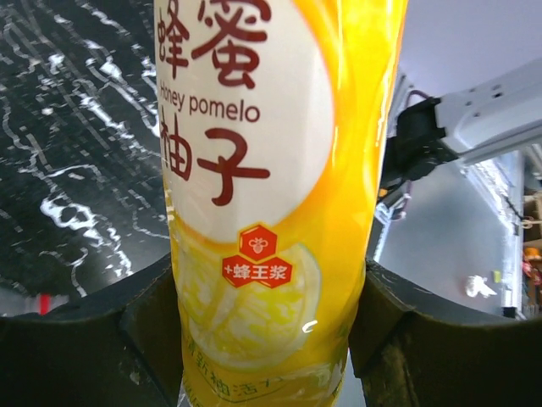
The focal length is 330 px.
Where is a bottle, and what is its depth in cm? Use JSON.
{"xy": [275, 88], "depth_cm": 6.2}
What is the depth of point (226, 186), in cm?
7.0
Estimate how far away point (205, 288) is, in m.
0.084
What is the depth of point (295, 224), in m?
0.074
